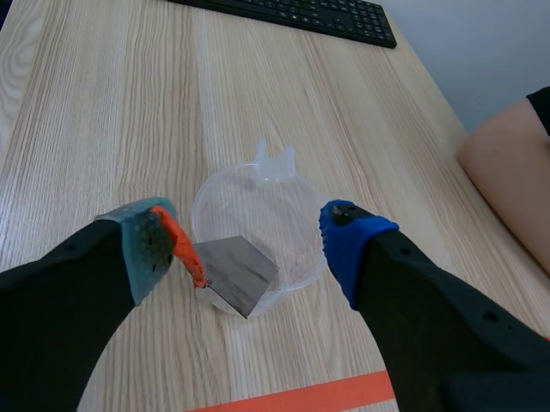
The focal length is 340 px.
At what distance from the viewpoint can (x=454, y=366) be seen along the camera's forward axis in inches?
2.87

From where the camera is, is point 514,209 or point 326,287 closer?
point 326,287

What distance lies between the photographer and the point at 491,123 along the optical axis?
0.411 m

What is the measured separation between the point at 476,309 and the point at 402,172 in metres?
0.364

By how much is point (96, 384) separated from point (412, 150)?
41.8 centimetres

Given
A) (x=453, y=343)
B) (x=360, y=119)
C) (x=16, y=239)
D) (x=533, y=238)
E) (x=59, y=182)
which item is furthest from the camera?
(x=360, y=119)

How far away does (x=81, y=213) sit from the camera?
271 millimetres

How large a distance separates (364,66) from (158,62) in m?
0.313

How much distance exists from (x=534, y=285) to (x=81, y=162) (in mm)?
480

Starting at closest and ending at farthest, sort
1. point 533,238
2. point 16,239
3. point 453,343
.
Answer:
point 453,343 → point 16,239 → point 533,238

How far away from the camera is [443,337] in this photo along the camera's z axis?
2.99 inches

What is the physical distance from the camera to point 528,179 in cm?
37.3

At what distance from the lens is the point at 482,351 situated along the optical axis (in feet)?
0.212

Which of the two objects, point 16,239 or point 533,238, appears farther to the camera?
point 533,238

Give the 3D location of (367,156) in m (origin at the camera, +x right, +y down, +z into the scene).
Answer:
(0.107, -0.059, 0.412)

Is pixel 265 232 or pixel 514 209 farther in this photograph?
pixel 514 209

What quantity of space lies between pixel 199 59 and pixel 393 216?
305 millimetres

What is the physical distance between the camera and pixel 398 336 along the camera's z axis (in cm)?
9.4

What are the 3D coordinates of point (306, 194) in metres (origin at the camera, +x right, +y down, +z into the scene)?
(0.019, -0.007, 0.252)

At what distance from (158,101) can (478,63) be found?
2.009ft

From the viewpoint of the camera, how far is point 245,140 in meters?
0.369

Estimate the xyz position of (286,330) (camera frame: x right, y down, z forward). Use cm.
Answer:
(0.5, 10.0, 26.5)

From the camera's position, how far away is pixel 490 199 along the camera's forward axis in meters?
0.409
